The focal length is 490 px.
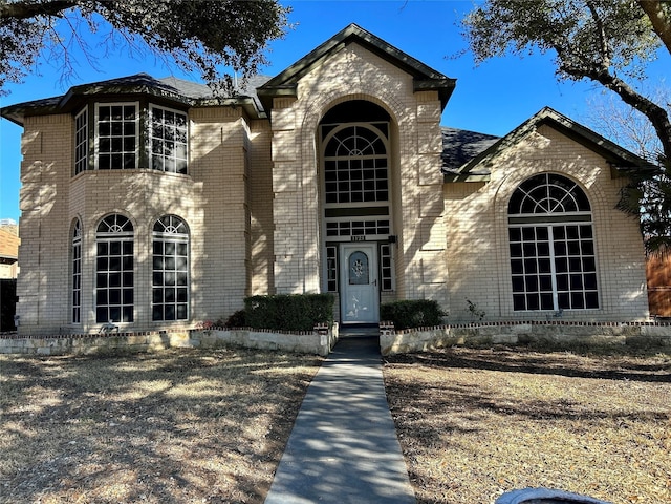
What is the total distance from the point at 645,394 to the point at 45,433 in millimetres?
7219

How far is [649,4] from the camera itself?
6.77 metres

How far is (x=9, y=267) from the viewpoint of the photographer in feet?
77.7

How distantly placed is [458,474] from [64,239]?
39.4 feet

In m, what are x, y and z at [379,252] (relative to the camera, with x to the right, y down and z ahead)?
(1.21, 0.01, 13.63)

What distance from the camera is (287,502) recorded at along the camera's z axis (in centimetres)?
365

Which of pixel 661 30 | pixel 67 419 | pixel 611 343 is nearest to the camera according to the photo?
pixel 67 419

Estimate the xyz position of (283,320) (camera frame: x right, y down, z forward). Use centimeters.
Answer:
(-109, 145, 1037)

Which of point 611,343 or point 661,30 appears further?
point 611,343

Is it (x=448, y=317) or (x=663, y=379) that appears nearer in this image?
(x=663, y=379)

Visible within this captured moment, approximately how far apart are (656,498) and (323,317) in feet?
23.1

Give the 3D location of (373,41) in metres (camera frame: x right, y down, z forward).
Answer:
(0.91, -4.97, 11.64)

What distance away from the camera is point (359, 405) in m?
6.17

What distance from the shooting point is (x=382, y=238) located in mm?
13578

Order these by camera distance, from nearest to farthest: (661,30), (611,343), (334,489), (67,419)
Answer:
(334,489)
(67,419)
(661,30)
(611,343)

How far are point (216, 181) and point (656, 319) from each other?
463 inches

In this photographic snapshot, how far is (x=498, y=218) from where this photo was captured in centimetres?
1235

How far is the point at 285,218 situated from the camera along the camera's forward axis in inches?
452

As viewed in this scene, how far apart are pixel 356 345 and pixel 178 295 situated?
4776mm

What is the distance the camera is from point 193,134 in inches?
510

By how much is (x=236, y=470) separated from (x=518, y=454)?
2.49 metres

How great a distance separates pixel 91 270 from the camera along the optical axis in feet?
38.7

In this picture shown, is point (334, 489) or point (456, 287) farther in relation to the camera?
point (456, 287)
